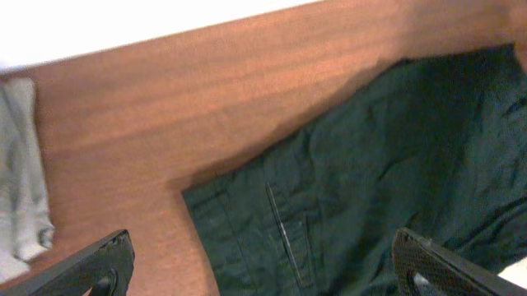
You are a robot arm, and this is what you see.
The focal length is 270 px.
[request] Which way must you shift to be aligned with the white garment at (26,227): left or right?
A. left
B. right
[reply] A.
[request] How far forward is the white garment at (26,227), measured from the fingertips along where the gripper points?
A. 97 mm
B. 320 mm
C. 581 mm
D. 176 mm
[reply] D.
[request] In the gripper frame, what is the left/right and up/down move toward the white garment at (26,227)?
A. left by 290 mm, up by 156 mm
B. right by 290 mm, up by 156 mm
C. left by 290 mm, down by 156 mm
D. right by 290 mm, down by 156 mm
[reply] C.
